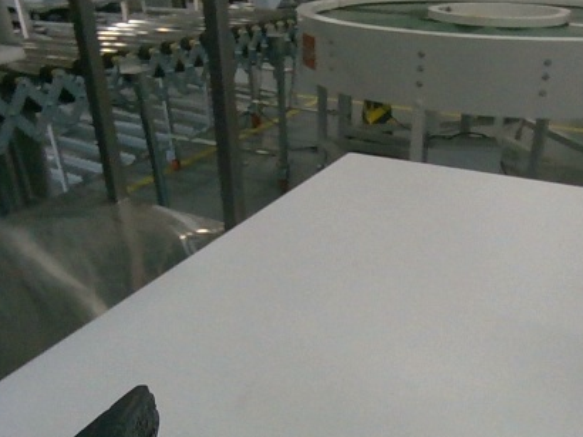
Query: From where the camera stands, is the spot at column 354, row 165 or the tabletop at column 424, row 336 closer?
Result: It looks like the tabletop at column 424, row 336 is nearer.
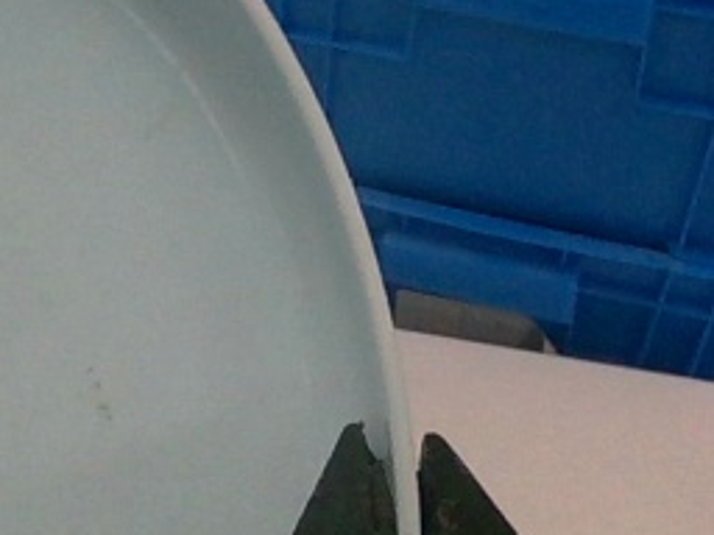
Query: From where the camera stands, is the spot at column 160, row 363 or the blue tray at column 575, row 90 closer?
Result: It looks like the spot at column 160, row 363 is nearer.
